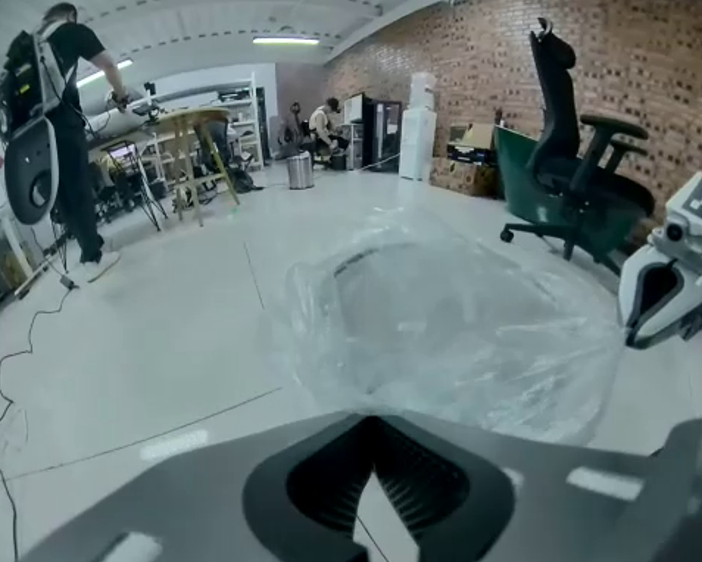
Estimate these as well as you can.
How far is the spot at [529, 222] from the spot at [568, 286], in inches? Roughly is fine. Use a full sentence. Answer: As the crow flies, the spot at [529, 222] to the spot at [568, 286] is 38 inches.
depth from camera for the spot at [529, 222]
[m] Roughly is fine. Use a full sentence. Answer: The spot at [529, 222] sits 1.36 meters from the camera.
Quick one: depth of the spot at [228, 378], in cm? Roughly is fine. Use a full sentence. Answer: The spot at [228, 378] appears at a camera distance of 41 centimeters.
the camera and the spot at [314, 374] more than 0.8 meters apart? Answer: no
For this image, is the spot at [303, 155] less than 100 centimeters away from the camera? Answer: no
